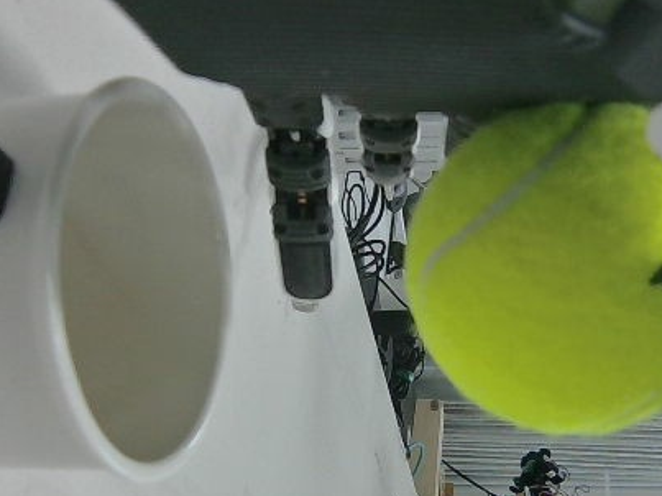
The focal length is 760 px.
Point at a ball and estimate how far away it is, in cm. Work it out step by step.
Location: (569, 268)
Edges: (472, 134), (660, 412)
Size in the image = sqrt((660 - 472)^2 + (412 - 134)^2) = 336 px
Real size: about 6.4 cm
Distance = focal length * real size / size in the image = 760 * 6.4 / 336 = 14.5 cm
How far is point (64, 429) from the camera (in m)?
0.159
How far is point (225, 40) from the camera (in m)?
0.093
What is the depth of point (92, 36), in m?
0.321
